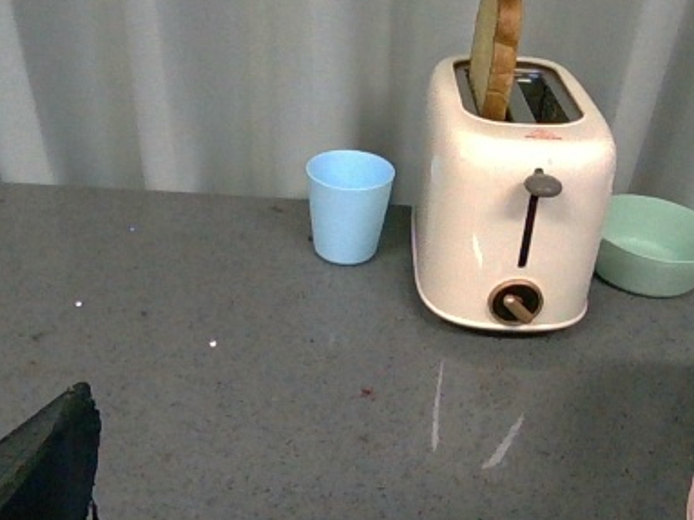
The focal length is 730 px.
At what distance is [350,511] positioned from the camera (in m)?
0.422

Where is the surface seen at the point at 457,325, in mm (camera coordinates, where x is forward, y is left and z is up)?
(588, -89, -53)

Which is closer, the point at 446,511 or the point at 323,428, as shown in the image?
the point at 446,511

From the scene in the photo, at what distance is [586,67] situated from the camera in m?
0.696

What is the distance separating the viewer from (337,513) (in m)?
0.422

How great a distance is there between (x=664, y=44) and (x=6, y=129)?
2.113ft

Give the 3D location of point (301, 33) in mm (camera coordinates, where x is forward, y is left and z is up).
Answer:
(667, 42, 209)

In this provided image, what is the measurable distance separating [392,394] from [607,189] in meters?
0.209

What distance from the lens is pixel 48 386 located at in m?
0.500

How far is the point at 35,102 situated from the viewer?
2.325ft

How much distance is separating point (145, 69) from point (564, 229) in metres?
0.418

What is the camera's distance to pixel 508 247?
519 mm

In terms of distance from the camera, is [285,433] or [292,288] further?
[292,288]

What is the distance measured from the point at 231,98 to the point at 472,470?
1.474ft

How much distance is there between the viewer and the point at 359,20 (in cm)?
67.4

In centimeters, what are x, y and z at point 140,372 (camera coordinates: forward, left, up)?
(51.8, 14.9, -8.1)

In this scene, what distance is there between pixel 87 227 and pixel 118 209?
0.043m

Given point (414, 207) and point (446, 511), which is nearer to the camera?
point (446, 511)

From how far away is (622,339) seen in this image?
0.583 m

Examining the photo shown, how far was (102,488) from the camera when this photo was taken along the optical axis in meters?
0.428

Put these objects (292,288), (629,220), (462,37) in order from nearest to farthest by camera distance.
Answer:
(292,288) < (462,37) < (629,220)

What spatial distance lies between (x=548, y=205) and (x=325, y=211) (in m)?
0.204

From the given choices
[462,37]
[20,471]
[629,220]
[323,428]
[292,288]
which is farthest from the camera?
[629,220]
